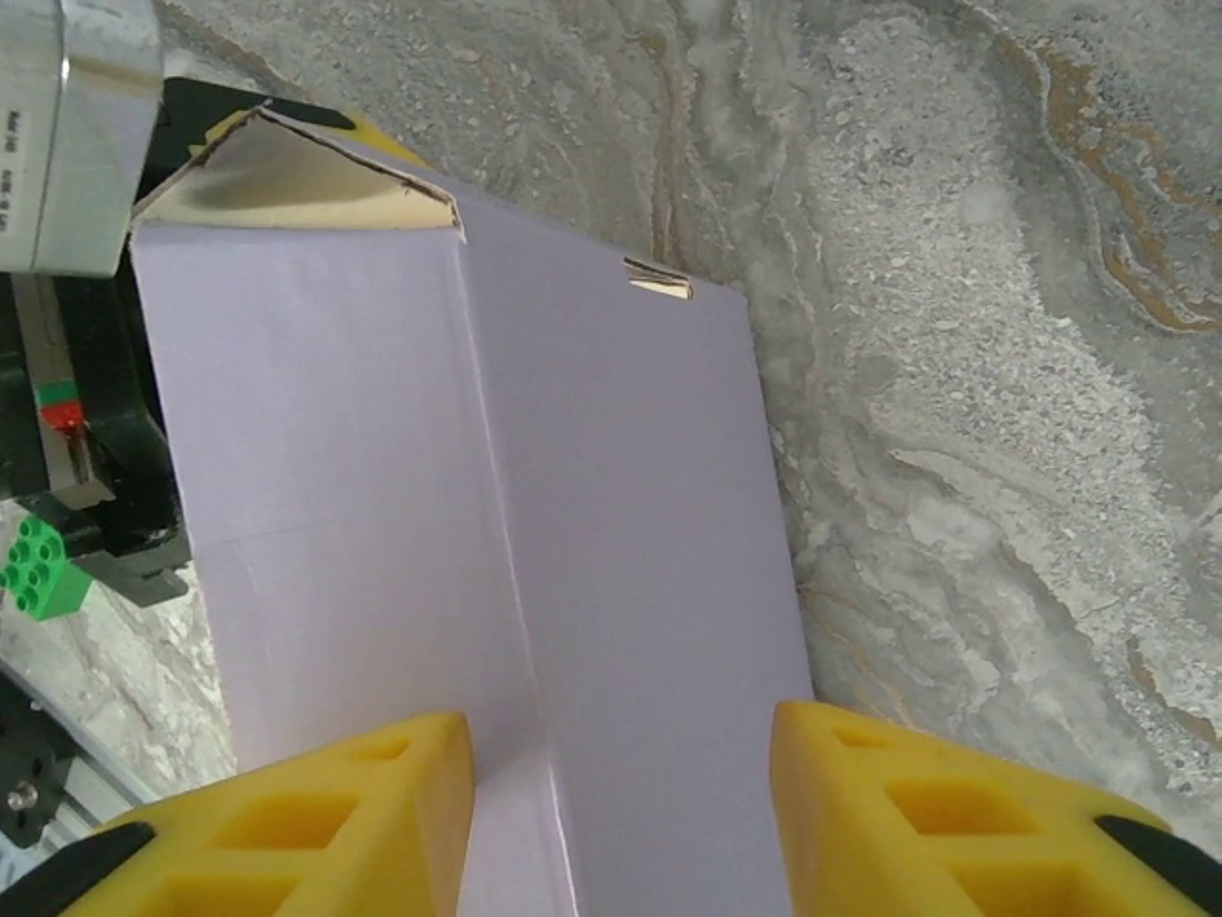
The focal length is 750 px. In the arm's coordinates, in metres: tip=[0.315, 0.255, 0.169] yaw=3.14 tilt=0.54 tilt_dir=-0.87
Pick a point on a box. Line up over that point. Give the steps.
Box: pixel (468, 434)
Going straight down, the gripper lands at: (782, 566)
Gap right in the picture ≈ -0.024 m
Gap up in the picture ≈ 0.039 m
Picture right, in the arm's axes = (cos(yaw), sin(yaw)) = (cos(3.14), sin(3.14)) = (-1.000, 0.002)
Picture up, in the arm's axes = (-sin(yaw), cos(yaw)) = (-0.002, -1.000)
Move = gap right × picture right + gap up × picture up = -0.024 × (-1.000, 0.002) + 0.039 × (-0.002, -1.000) = (0.024, -0.039) m
Target = tip + move = (0.315, 0.255) + (0.024, -0.039) = (0.339, 0.216) m
Length of the move = √(0.024² + (-0.039)²) = 0.046 m
Lined up to begin with (within 0.02 m)? 0.046 ≥ 0.02, so no
